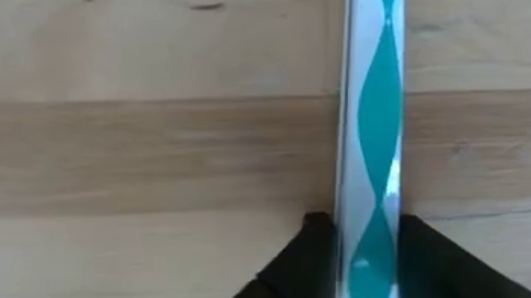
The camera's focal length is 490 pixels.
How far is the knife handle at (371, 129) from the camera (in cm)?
8.7
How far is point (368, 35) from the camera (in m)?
0.080
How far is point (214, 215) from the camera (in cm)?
9.7
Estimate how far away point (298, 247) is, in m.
0.087
